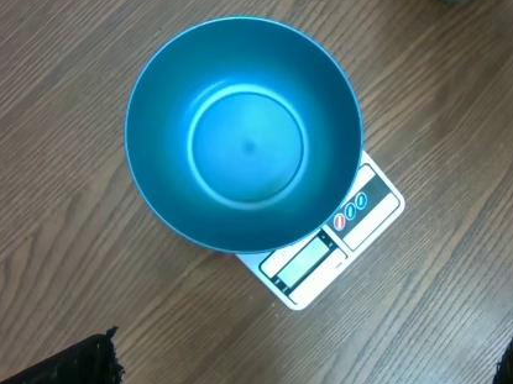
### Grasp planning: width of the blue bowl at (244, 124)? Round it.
17 centimetres

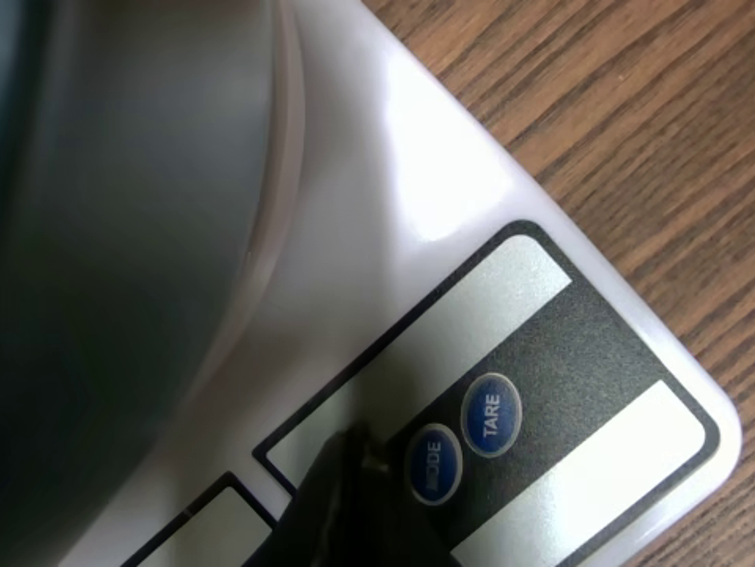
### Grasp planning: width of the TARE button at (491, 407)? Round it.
1 centimetre

